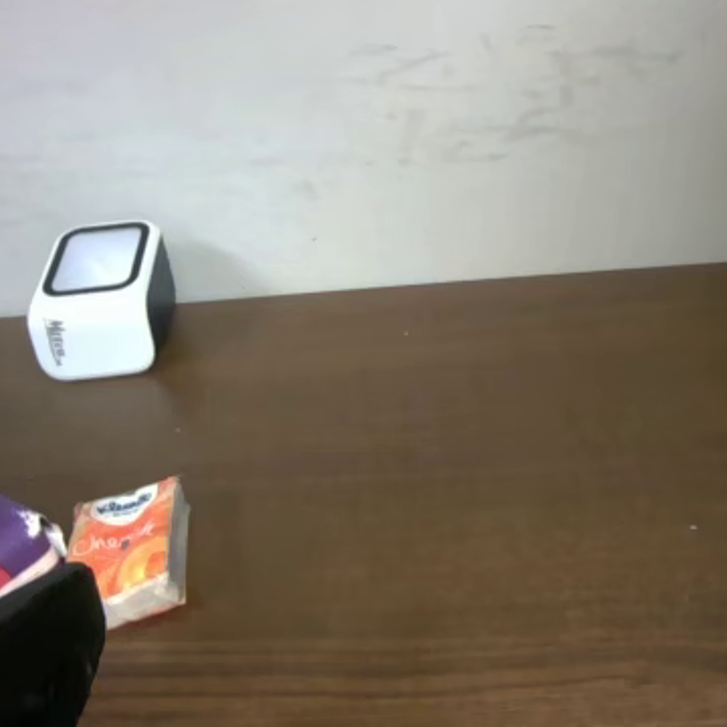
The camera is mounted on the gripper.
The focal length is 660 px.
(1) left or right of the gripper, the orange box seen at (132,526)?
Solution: Left.
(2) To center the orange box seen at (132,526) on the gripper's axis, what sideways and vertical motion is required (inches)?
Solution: 5.8 inches left / 5.5 inches down.
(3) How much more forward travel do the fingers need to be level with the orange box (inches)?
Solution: 7.5 inches.
